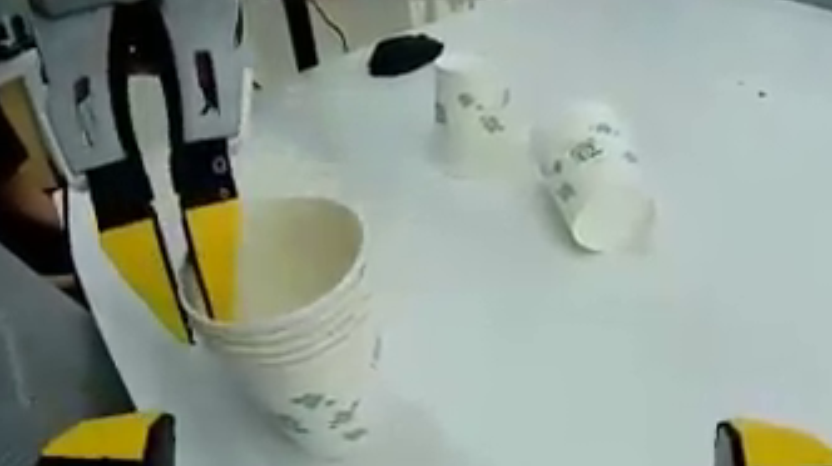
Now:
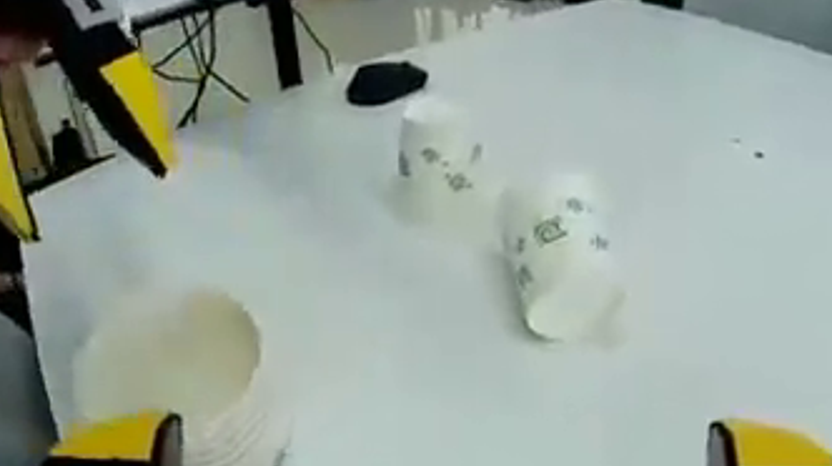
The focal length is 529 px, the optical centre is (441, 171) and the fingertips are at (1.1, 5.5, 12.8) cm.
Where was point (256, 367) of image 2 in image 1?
[360, 250]
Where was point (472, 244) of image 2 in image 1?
[509, 177]
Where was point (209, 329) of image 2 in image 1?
[304, 220]
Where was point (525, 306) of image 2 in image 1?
[568, 220]
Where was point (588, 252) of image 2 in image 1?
[622, 167]
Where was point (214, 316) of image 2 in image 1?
[307, 210]
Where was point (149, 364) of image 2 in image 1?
[252, 255]
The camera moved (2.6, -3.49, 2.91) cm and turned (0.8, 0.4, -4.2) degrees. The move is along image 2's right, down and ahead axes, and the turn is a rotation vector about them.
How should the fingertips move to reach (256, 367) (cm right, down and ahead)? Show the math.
Match in image 1: (360, 250)
Lens distortion: too large to triangulate
Depth by eye ~ 14.6 cm
Right of the camera ~ -5.6 cm
Down from the camera ~ 5.9 cm
Offset = (right, down, depth) - fingertips = (-5.6, 5.9, 14.6) - (1.1, 5.5, 12.8) = (-6.7, 0.4, 1.8) cm
Is that point where the fingertips would close? no
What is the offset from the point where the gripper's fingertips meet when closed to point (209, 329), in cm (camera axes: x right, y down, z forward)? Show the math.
Match in image 1: (304, 220)
Lens distortion: too large to triangulate
Depth by eye ~ 17.6 cm
Right of the camera ~ -8.6 cm
Down from the camera ~ 5.8 cm
Offset = (right, down, depth) - fingertips = (-8.6, 5.8, 17.6) - (1.1, 5.5, 12.8) = (-9.7, 0.3, 4.8) cm
Is that point where the fingertips would close? no
